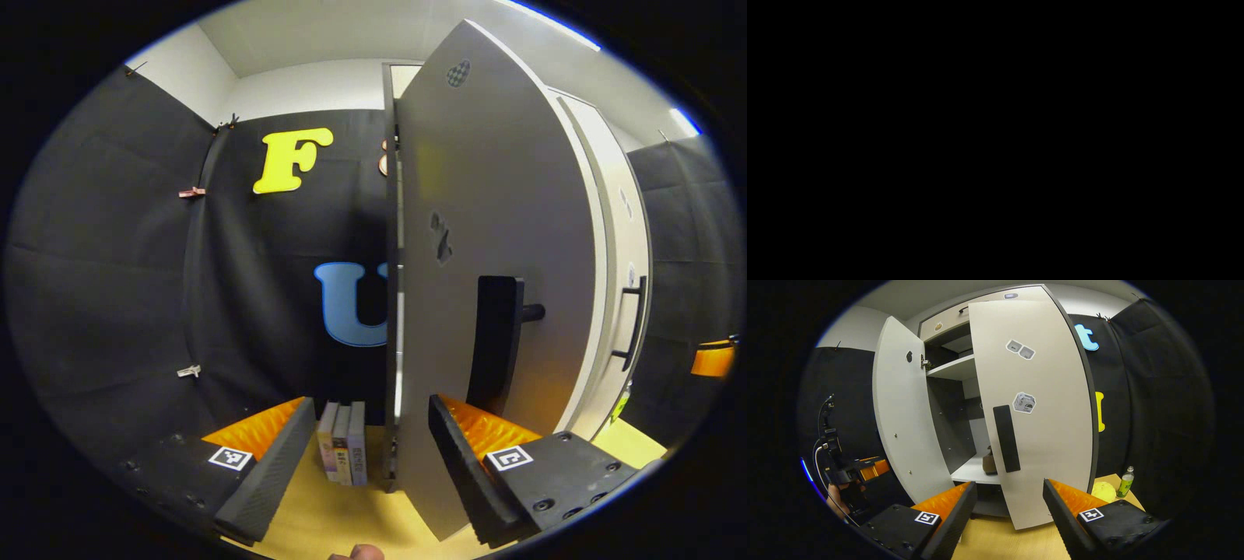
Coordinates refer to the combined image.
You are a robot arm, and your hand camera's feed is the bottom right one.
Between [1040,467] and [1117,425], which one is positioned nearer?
[1040,467]

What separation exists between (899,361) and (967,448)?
0.522 meters

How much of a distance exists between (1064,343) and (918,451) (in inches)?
20.74

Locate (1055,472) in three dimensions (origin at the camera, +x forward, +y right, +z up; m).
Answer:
(0.328, 0.157, -0.157)

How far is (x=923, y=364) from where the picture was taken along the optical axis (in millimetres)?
427

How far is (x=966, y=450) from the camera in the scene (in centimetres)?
65.8

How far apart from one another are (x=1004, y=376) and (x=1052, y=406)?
5.33 inches

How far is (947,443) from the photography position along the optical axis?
0.527 m

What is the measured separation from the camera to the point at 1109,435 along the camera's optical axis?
0.821 meters

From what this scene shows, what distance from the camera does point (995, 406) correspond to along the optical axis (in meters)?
0.325

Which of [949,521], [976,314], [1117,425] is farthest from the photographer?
[1117,425]

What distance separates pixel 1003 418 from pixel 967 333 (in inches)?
16.70

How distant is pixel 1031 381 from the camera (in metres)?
0.304

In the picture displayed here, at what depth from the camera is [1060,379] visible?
29.3 cm

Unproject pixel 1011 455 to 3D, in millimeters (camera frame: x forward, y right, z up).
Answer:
(336, 38, -98)

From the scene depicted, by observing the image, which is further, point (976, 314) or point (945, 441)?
point (945, 441)

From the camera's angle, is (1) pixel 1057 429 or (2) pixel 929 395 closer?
(1) pixel 1057 429

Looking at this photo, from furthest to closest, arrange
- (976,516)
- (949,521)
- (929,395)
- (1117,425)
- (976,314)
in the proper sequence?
(1117,425) → (976,516) → (929,395) → (976,314) → (949,521)

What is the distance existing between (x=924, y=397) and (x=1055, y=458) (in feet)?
1.501

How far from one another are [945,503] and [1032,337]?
15.11 inches

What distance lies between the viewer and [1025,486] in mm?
347

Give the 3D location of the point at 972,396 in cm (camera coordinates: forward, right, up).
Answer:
(72.0, -11.8, 13.6)

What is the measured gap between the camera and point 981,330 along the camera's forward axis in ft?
0.994
